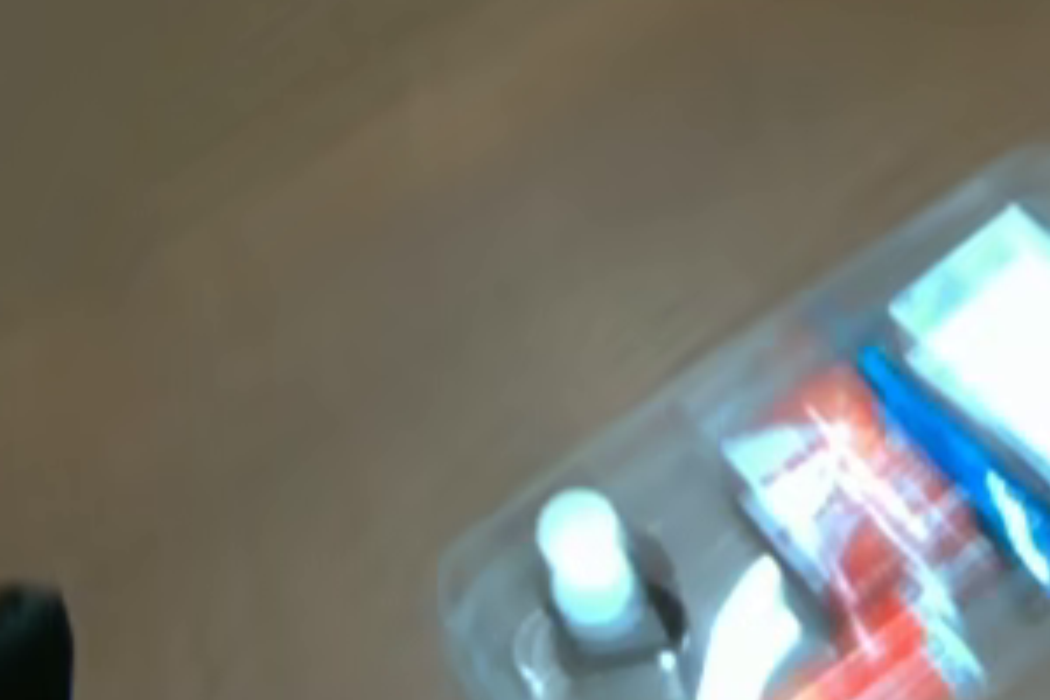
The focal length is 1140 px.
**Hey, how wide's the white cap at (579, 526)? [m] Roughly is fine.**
Probably around 0.03 metres.

